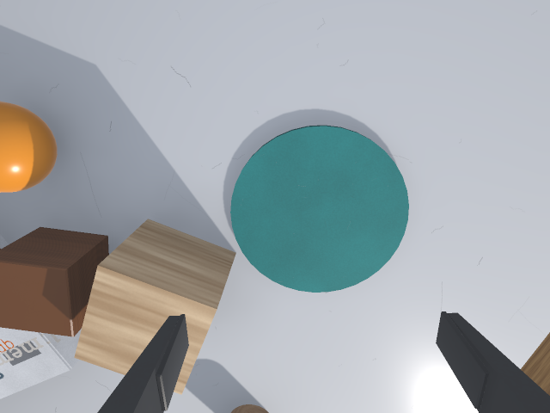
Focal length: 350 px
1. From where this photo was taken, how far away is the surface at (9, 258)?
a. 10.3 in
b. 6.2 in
b
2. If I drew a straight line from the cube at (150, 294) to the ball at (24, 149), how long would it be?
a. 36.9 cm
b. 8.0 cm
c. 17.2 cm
b
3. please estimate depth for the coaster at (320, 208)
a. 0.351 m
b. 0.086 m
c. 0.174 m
c
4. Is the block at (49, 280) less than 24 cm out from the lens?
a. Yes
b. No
a
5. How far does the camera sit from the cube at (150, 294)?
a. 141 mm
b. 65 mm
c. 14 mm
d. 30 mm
a
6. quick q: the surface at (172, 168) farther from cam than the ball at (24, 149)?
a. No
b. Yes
b
